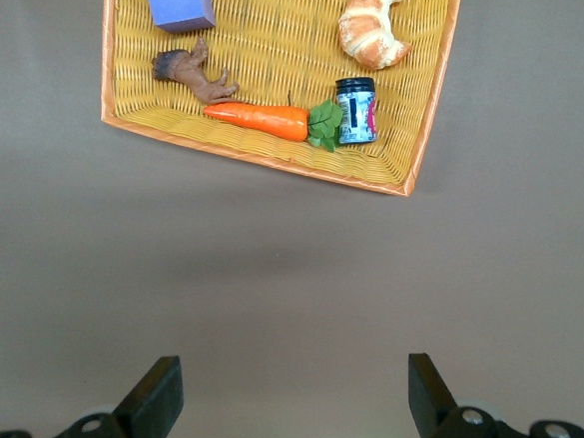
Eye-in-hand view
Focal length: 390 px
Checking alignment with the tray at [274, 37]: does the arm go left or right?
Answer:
left
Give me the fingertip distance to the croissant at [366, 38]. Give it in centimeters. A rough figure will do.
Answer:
~39 cm
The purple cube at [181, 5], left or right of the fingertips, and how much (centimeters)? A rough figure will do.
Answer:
left: 15 cm
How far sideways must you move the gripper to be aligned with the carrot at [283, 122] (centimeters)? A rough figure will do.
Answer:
left: 4 cm
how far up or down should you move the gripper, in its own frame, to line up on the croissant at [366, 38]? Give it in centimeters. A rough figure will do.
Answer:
up: 23 cm
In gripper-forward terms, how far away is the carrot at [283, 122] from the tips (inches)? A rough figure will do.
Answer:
~14 in
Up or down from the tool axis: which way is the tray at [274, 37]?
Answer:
up
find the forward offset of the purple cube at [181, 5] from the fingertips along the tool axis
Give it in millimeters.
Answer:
~303 mm
